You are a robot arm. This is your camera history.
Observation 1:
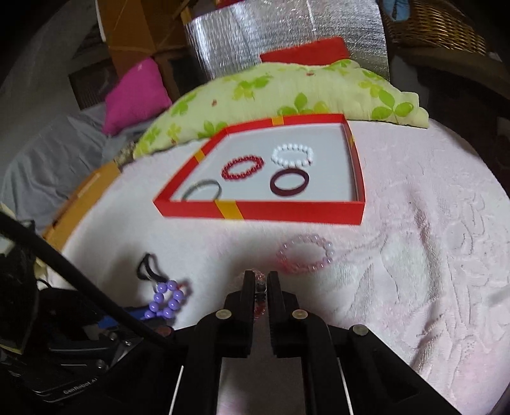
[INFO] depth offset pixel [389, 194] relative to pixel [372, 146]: -0.077m
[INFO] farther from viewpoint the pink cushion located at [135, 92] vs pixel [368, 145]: The pink cushion located at [135, 92]
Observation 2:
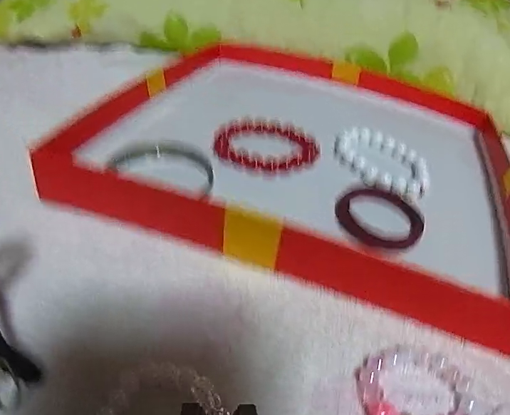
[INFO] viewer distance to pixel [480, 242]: 0.236m
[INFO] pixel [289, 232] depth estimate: 0.180m
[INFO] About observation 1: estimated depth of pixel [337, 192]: 0.210m
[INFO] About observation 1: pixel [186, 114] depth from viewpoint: 0.469m
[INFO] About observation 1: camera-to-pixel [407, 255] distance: 0.140m
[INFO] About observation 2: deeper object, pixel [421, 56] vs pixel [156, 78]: Pixel [421, 56]
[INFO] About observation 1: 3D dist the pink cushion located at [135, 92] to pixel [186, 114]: 0.501m
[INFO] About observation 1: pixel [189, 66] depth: 0.810m
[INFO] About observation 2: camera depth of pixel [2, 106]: 0.337m
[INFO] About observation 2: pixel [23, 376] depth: 0.132m
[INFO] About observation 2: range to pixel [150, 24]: 0.465m
